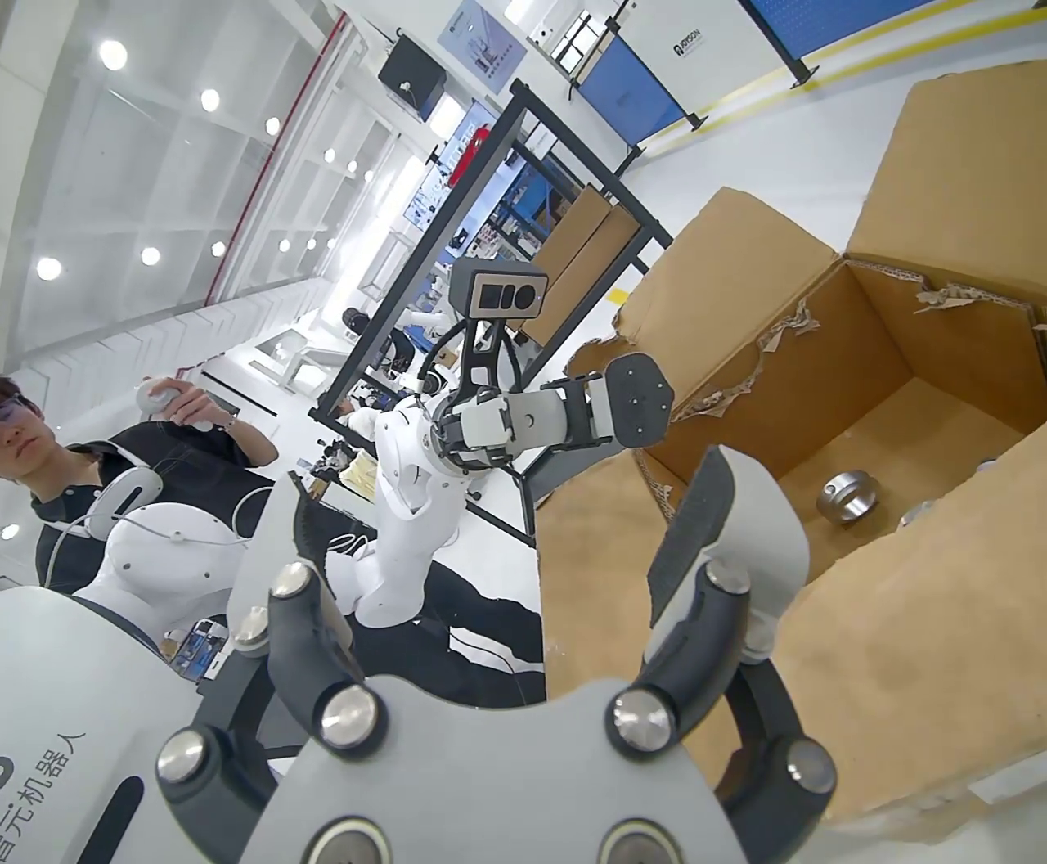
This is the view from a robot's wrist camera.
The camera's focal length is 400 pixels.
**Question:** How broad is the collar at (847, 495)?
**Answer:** 5.1 centimetres

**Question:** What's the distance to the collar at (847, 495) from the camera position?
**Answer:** 33.1 centimetres

